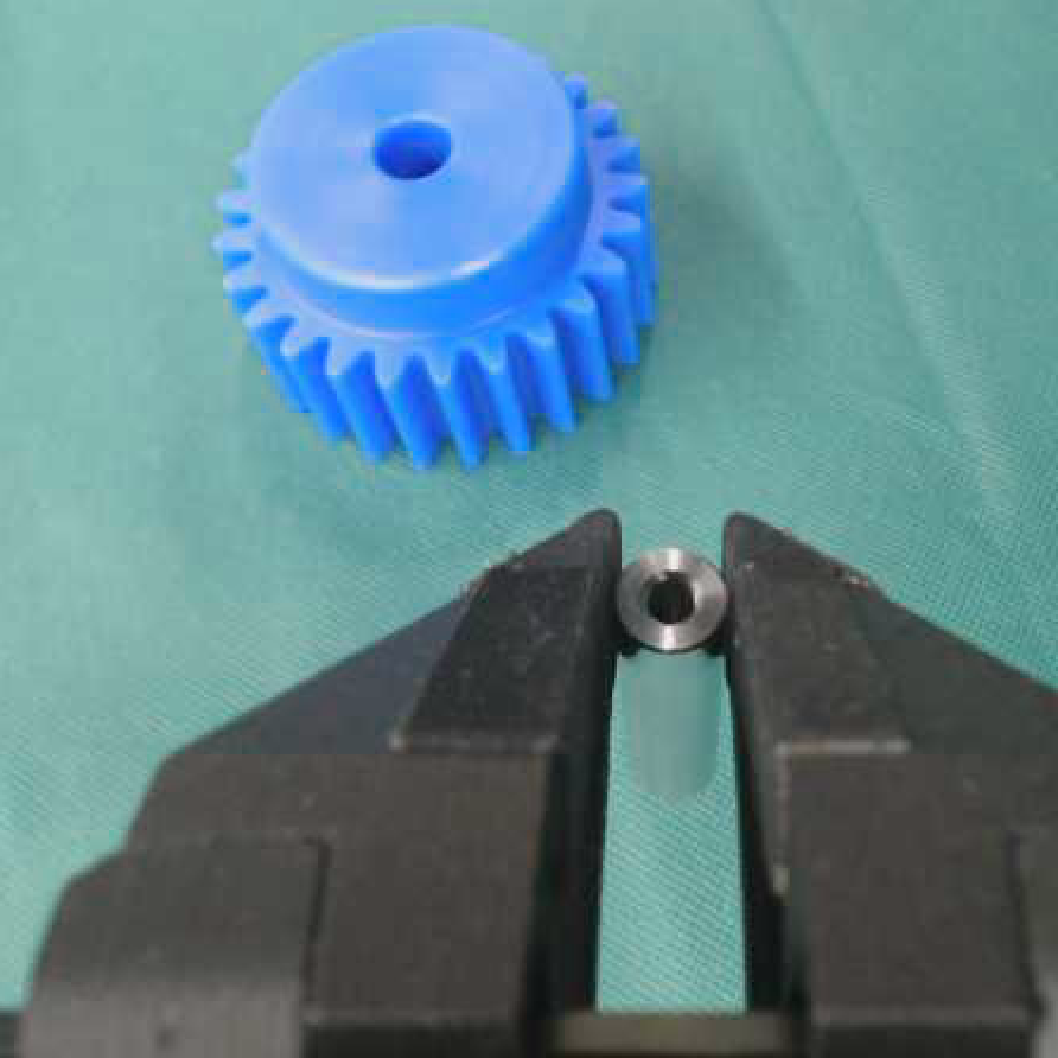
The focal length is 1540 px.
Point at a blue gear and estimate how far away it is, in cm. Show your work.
Pixel: (432, 245)
Opposite edges: (234, 301), (646, 191)
Size in pixels = sqrt((646 - 234)^2 + (301 - 191)^2) = 426 px
Real size ≈ 7.6 cm
Depth = focal length * real size / size in pixels = 1540 * 7.6 / 426 = 27.5 cm
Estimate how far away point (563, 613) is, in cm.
12.2
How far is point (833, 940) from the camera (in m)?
0.085
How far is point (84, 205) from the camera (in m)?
0.325
